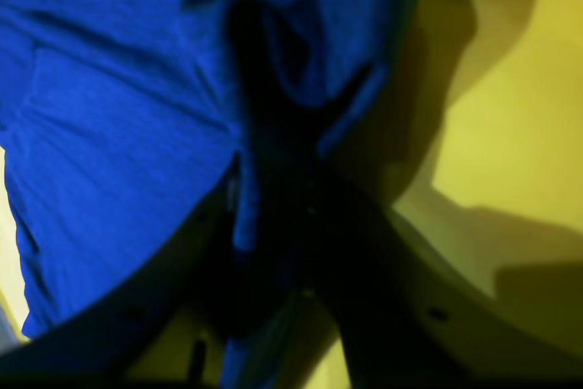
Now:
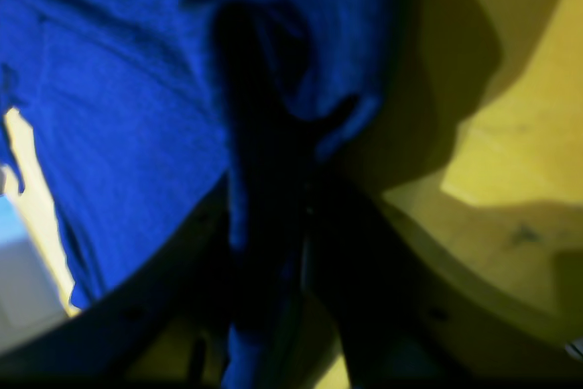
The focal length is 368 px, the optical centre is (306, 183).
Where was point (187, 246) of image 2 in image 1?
on the gripper
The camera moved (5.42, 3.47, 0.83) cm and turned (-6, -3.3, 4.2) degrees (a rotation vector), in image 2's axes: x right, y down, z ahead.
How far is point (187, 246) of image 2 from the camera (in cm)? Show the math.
Same point in image 1: it moves with the camera, so can't triangulate
Estimated depth ≈ 7.6 cm
